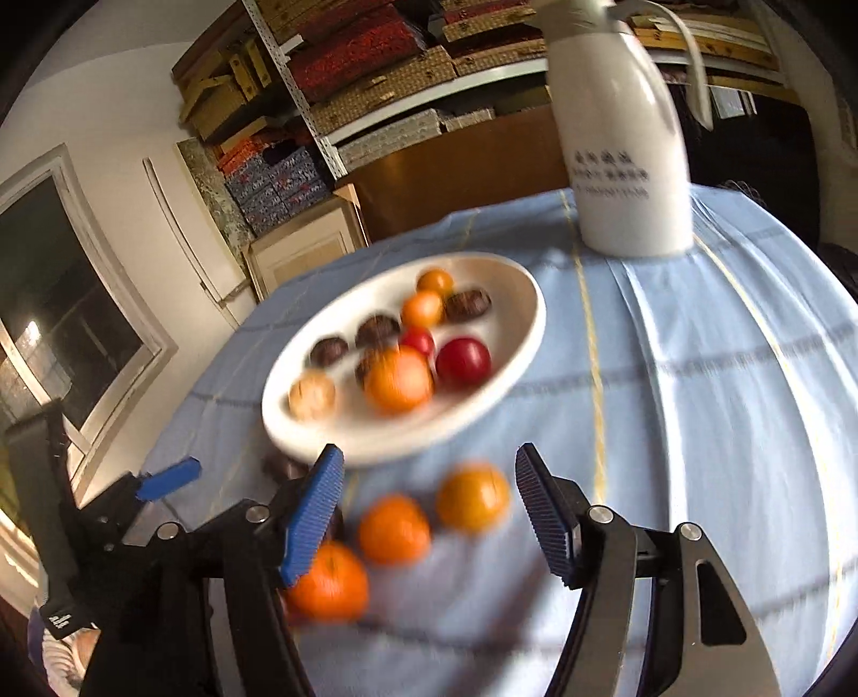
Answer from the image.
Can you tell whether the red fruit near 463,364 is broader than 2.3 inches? no
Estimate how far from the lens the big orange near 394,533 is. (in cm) 14.8 centimeters
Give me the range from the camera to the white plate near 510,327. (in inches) 10.1 inches
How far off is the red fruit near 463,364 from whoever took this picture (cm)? 20.9 centimeters
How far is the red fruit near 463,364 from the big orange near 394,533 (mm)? 111 millimeters
